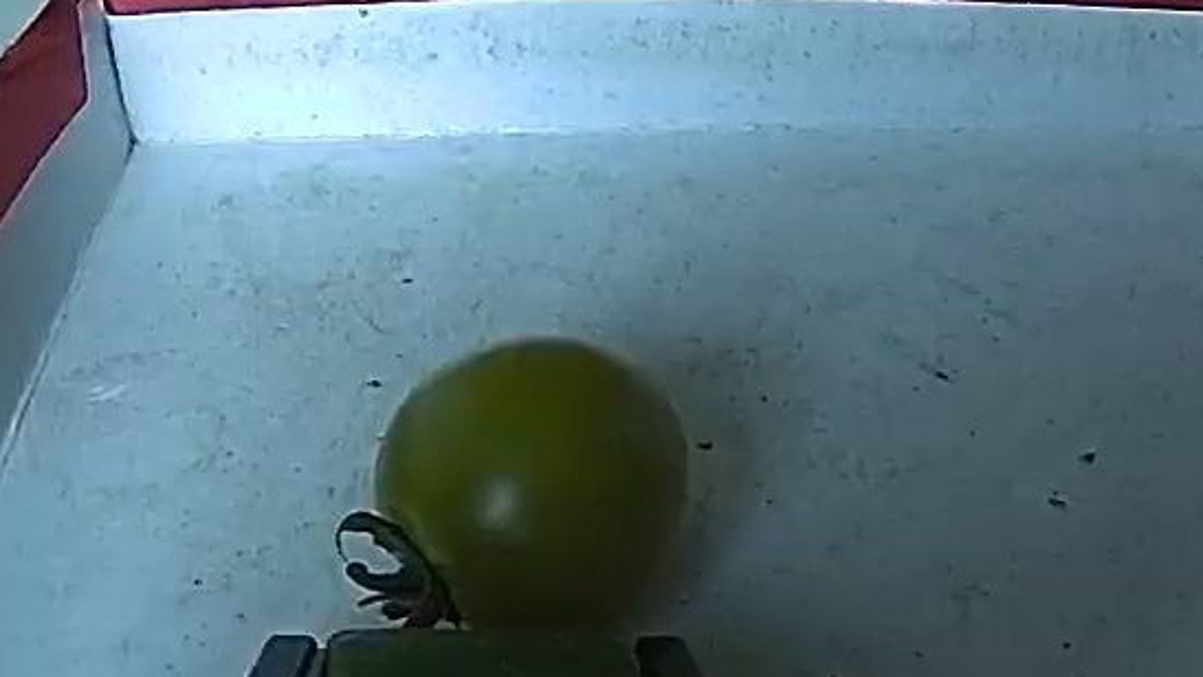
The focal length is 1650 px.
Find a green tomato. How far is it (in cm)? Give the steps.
Pixel: (533, 471)
Opposite edges: (374, 484), (687, 484)
Apparent span = 687 - 374 = 313 px
Physical span ≈ 3.4 cm
Distance from the camera = focal length × physical span / apparent span = 1650 × 3.4 / 313 = 17.9 cm
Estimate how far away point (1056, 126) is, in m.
0.258
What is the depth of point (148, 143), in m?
0.273
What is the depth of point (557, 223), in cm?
25.0
